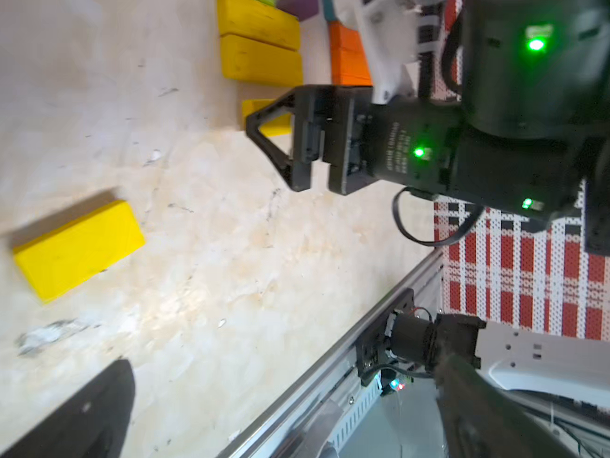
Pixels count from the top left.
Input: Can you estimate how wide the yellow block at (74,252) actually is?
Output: Roughly 3.2 cm.
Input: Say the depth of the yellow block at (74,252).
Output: Its depth is about 17.5 cm.
